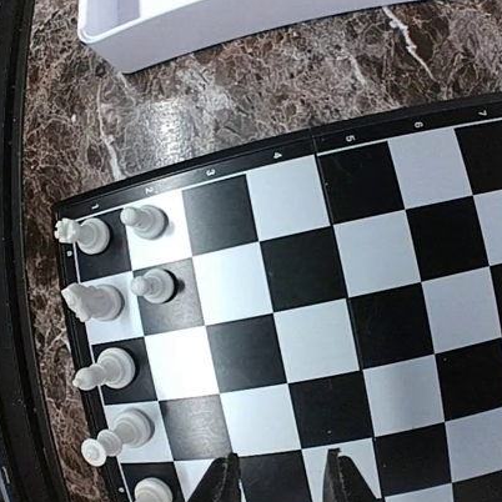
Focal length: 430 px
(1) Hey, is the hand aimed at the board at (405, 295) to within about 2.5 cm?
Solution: No
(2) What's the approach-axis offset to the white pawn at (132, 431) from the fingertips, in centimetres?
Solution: ~6.6 cm
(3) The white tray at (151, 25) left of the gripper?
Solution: Yes
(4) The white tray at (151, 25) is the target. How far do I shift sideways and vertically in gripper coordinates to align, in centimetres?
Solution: Left: 6.3 cm / up: 11.1 cm
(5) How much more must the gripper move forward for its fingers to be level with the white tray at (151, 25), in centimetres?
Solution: ~14.9 cm
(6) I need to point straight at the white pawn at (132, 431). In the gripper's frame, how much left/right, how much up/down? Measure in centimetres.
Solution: Left: 6.9 cm / down: 6.3 cm
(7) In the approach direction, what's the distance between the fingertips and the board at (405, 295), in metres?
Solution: ~0.089 m
